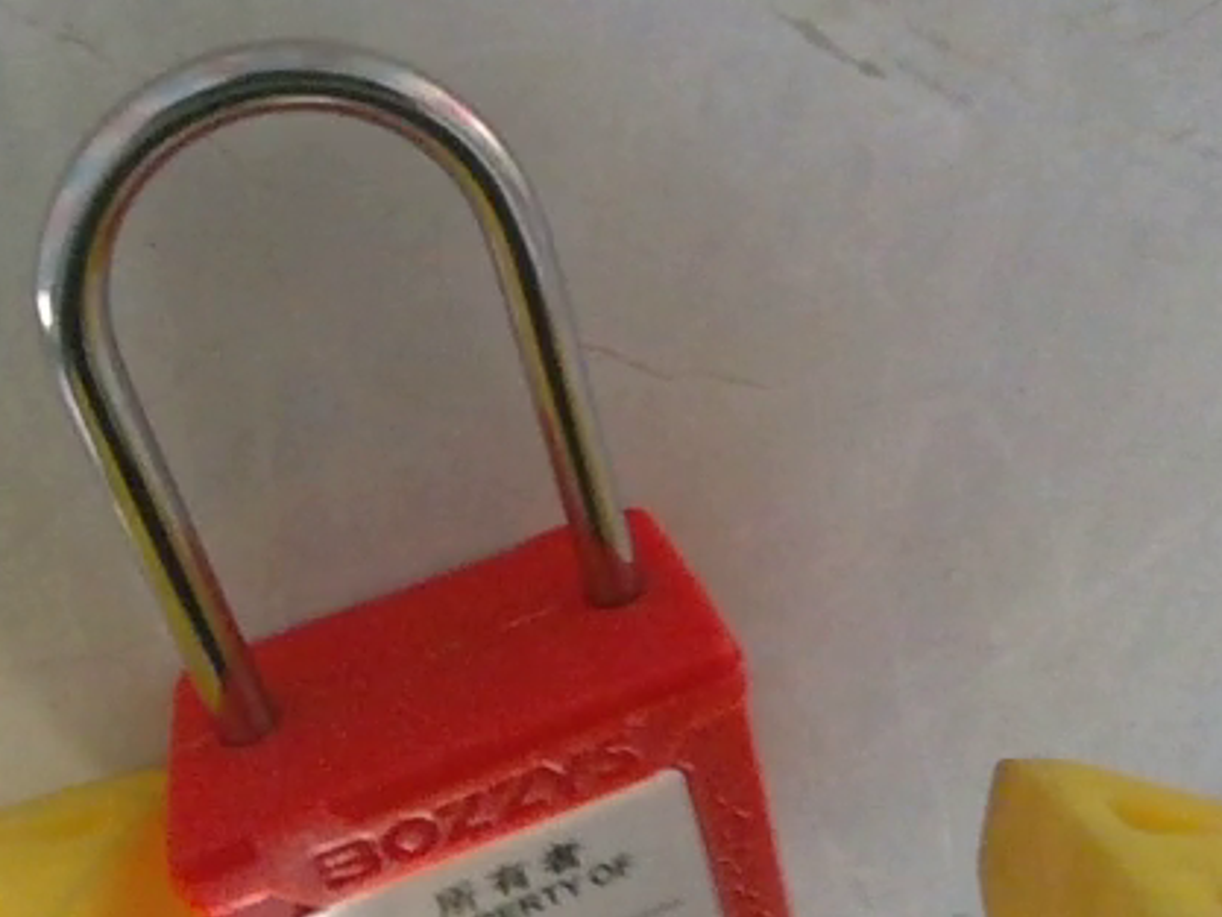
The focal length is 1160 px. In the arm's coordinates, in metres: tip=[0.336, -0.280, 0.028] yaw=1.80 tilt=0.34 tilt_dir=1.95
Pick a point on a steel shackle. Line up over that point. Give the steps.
Steel shackle: pixel (581, 476)
Going straight down, the gripper lands at: (605, 822)
Error right in the image ≈ -0.001 m
Error up in the image ≈ 0.033 m
Image right, in the arm's axes = (cos(yaw), sin(yaw)) = (cos(1.80), sin(1.80)) = (-0.227, 0.974)
Image up, in the arm's axes = (-sin(yaw), cos(yaw)) = (-0.974, -0.227)
Move = error right · image right + error up · image up = -0.001 · (-0.227, 0.974) + 0.033 · (-0.974, -0.227) = (-0.032, -0.008) m
New position = tip + move = (0.336, -0.280) + (-0.032, -0.008) = (0.304, -0.288) m
Distance to move = √((-0.032)² + (-0.008)²) = 0.033 m
Lined up to begin with (within 0.02 m)? 0.033 ≥ 0.02, so no
